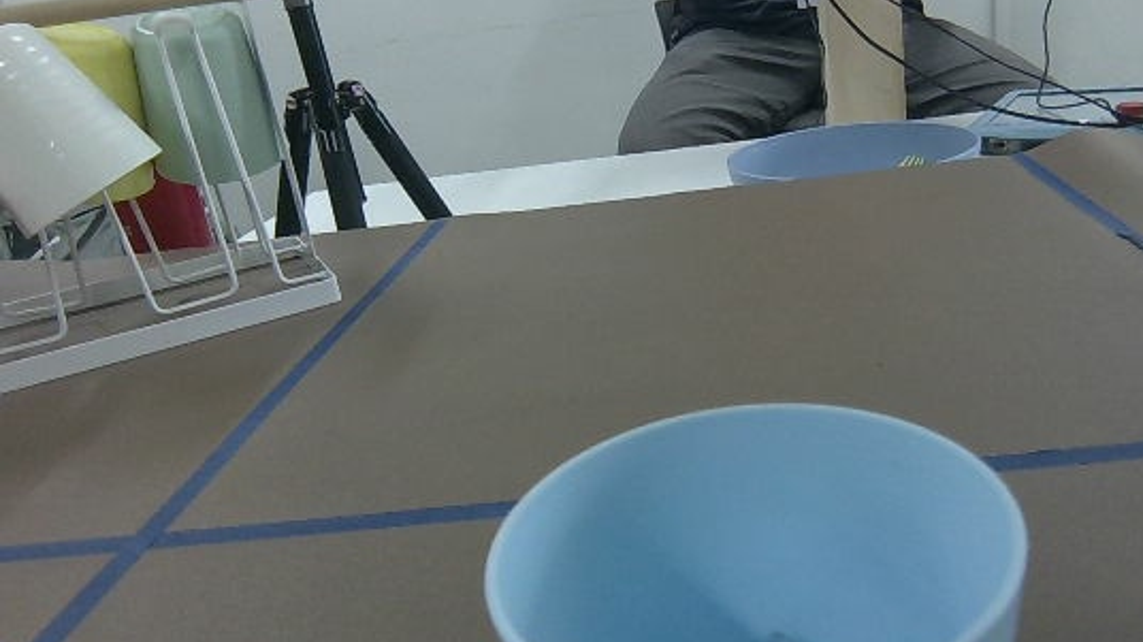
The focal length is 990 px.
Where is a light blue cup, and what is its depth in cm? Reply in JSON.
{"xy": [845, 532], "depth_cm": 17.8}
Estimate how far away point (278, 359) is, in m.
0.48
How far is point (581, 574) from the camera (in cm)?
16.5
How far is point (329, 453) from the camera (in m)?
0.38
